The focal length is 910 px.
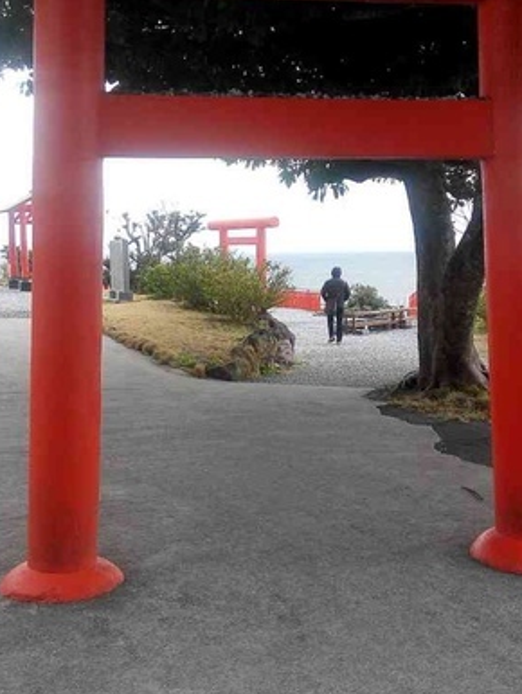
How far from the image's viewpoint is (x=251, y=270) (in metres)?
18.6

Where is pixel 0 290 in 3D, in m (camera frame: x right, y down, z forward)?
(-7.90, -1.73, 28.28)

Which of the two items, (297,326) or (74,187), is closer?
(74,187)

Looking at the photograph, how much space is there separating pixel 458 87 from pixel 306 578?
5.39 metres

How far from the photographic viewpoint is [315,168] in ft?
37.0

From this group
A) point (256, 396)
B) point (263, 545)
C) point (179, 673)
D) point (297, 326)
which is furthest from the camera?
point (297, 326)

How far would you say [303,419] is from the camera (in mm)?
9371

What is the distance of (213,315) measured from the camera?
1797 cm

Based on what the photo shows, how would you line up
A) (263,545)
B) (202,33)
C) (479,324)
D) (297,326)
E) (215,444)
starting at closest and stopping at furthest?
1. (263,545)
2. (202,33)
3. (215,444)
4. (479,324)
5. (297,326)

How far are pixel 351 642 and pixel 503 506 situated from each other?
144 centimetres

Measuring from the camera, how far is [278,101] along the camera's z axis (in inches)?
180

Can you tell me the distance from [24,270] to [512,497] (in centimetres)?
2534

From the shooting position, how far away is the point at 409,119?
471 cm

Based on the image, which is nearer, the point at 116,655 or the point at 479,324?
the point at 116,655

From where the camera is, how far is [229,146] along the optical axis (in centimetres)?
457

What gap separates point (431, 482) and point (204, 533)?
6.65 ft

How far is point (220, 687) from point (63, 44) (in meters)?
3.04

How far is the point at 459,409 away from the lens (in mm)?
10225

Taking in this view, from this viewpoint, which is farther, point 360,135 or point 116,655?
point 360,135

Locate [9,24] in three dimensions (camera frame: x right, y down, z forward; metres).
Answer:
(-2.30, -2.97, 8.51)

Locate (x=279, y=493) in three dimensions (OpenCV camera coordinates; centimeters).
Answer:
(14, 105, 652)

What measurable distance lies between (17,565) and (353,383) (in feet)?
27.4

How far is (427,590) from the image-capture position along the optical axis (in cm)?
464
